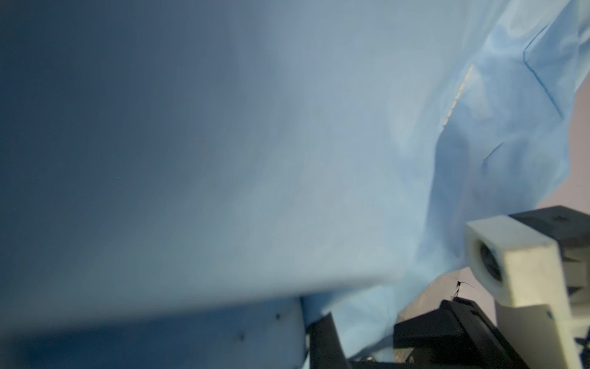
<question>Tell me the distance from the viewpoint to the surface at x=292, y=335.
A. 10.4 cm
B. 6.6 cm</question>
<answer>B</answer>
<question>From where this photo was taken, how far away is the surface at x=320, y=295?
A. 18.1 cm
B. 9.8 cm</question>
<answer>B</answer>
<question>If I drew a straight line from the surface at x=292, y=335 to the surface at x=320, y=295, how long would it be?
A. 6.7 cm
B. 3.4 cm</question>
<answer>B</answer>
